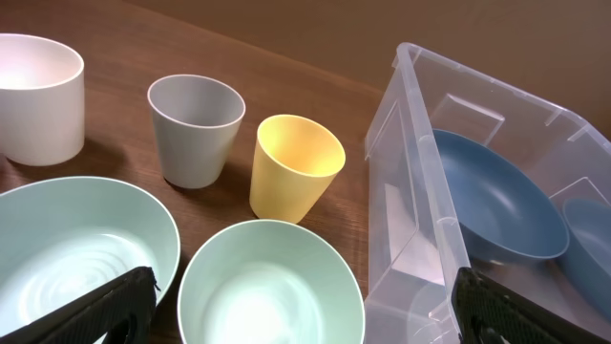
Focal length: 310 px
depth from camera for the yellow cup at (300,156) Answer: The yellow cup at (300,156) has a depth from the camera of 30.2 centimeters.
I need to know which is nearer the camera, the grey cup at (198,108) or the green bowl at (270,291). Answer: Of the green bowl at (270,291) and the grey cup at (198,108), the one nearer the lens is the green bowl.
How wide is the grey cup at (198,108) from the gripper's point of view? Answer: Edge to edge, the grey cup at (198,108) spans 6.8 centimeters.
